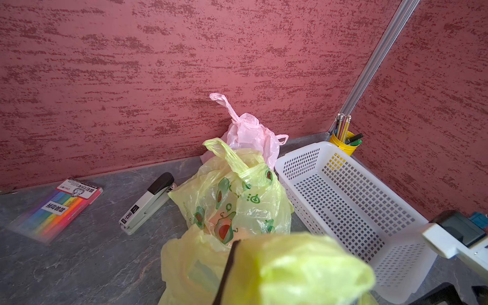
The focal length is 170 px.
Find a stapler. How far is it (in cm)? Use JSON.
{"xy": [147, 203], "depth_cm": 40.5}
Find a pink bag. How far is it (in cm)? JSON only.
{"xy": [250, 132], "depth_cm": 44.7}
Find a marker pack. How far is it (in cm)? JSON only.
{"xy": [57, 206], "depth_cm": 39.2}
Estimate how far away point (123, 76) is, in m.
0.37
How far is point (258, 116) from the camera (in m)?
0.61
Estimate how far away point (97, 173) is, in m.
0.49
